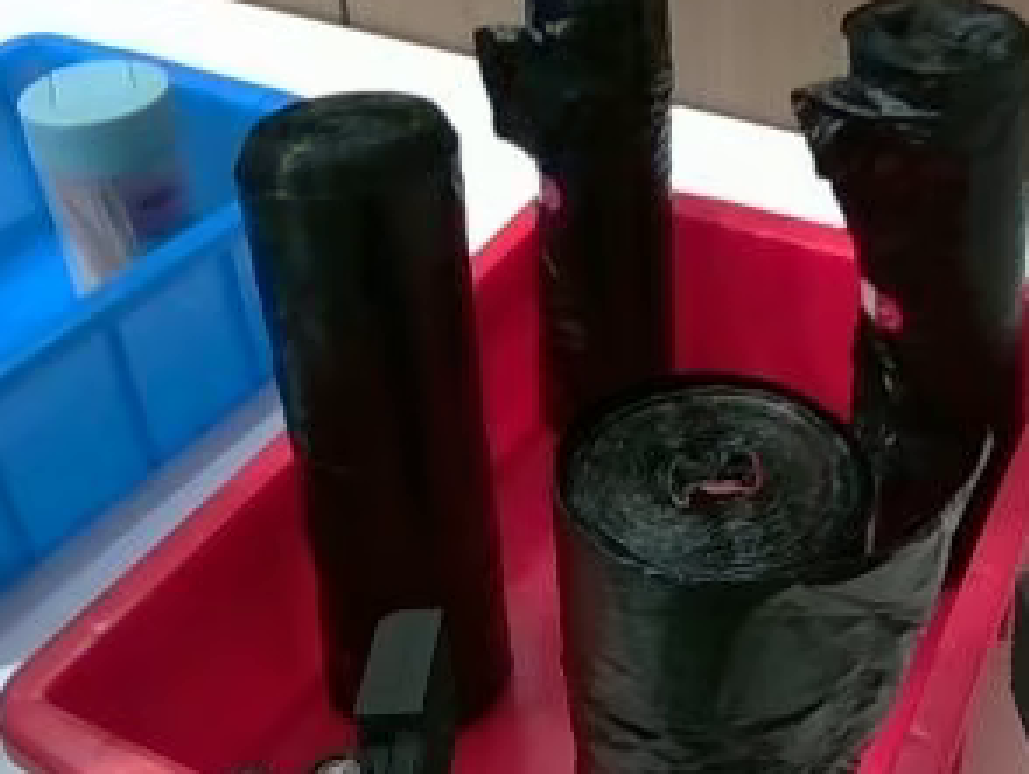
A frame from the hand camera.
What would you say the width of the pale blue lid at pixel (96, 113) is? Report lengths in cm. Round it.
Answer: 5 centimeters.
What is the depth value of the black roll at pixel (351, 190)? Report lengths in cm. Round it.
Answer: 27 centimeters.
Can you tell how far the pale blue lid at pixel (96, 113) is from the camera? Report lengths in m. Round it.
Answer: 0.46 meters.
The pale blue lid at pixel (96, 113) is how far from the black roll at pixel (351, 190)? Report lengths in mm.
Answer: 233 millimeters.
